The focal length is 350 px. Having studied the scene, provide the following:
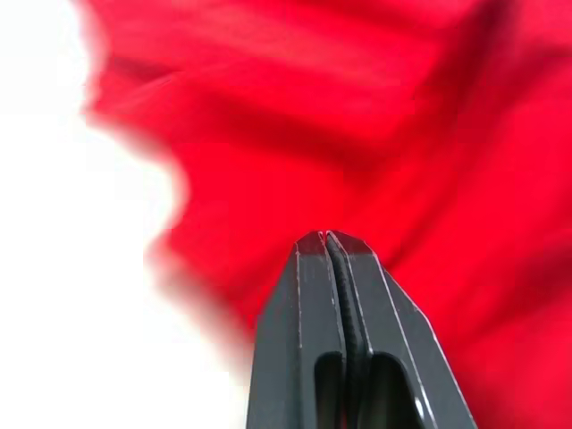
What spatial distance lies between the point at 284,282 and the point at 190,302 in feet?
0.15

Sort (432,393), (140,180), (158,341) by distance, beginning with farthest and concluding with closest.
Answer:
(140,180), (158,341), (432,393)

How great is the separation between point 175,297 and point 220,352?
2.2 cm

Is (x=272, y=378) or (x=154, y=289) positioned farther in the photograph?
(x=154, y=289)

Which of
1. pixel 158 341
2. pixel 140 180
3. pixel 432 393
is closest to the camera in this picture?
pixel 432 393

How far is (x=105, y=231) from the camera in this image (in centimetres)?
12.4

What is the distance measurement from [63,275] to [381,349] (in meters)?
0.11

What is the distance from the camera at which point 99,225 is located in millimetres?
126

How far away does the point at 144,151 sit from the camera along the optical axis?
0.464ft

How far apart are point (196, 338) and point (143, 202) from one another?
0.186 ft

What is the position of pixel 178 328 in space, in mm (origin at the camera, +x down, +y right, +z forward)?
(33, -31, 101)

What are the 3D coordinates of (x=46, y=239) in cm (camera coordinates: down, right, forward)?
(1.0, -8.7, 12.6)

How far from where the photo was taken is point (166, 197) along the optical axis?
0.13 meters

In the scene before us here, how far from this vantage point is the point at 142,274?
0.11 metres

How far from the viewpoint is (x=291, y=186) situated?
0.387ft

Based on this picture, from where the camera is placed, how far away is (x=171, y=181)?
0.13 m

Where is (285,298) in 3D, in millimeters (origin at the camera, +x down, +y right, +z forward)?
(16, 0, 65)

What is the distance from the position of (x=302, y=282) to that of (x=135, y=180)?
0.10m

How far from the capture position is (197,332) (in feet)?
0.33

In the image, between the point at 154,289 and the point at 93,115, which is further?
the point at 93,115

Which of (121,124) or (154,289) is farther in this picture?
(121,124)

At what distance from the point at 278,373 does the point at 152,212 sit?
0.09m

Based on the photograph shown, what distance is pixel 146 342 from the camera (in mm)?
98
